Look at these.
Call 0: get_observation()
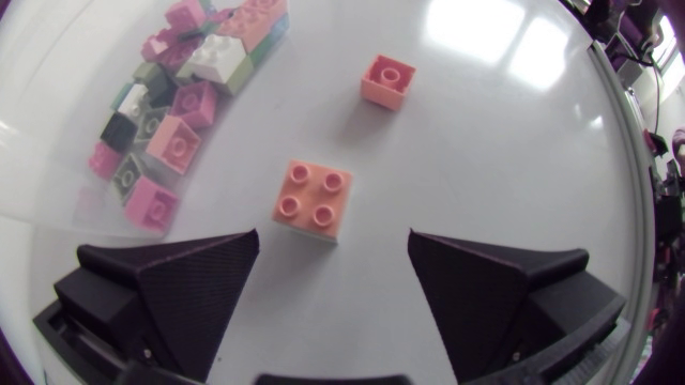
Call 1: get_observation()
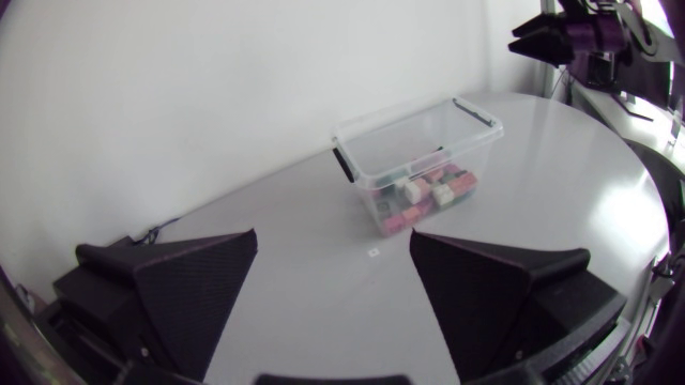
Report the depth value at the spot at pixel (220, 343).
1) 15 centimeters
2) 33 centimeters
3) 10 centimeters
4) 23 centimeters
2
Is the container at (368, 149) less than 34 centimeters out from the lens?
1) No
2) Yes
1
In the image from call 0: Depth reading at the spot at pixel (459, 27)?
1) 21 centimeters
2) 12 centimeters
1
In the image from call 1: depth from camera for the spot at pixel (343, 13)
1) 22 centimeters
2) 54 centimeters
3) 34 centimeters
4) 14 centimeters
2
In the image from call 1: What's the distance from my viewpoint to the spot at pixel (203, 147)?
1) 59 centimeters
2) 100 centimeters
1
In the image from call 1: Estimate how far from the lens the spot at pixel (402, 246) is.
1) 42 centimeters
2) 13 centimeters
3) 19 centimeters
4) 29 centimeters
1
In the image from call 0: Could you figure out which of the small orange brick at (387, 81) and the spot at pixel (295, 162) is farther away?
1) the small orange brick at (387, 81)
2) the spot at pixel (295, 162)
1
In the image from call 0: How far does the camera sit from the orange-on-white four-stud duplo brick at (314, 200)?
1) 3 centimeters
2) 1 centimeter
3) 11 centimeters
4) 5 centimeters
3
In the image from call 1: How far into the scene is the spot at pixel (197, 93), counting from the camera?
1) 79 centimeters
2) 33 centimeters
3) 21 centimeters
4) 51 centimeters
4
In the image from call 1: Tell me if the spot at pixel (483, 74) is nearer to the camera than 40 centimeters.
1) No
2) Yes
1
